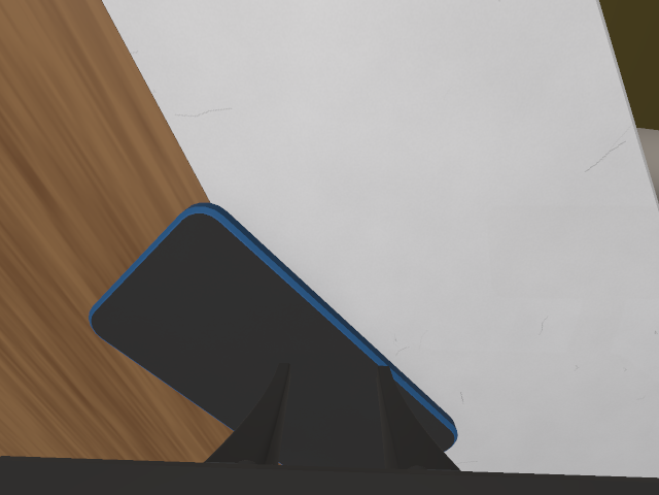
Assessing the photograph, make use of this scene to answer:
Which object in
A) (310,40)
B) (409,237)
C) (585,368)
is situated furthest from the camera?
(585,368)

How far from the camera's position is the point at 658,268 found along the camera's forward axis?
13.9 centimetres

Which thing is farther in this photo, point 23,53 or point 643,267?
point 643,267

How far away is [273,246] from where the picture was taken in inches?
5.40

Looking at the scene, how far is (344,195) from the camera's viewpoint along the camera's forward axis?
12.9 cm

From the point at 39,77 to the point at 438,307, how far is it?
0.160 m

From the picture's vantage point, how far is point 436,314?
0.148 m

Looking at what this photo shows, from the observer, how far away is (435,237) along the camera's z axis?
135mm

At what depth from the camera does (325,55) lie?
11.1 cm

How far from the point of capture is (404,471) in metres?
0.068

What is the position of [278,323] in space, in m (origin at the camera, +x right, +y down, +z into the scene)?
(-0.020, 0.029, 0.140)

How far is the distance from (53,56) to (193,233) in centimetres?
6.8

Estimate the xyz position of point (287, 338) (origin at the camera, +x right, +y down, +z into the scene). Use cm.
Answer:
(-1.7, 3.6, 14.3)

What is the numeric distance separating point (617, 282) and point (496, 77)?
9.4 cm

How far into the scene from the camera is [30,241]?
13.7 cm

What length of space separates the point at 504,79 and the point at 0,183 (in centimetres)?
17.4
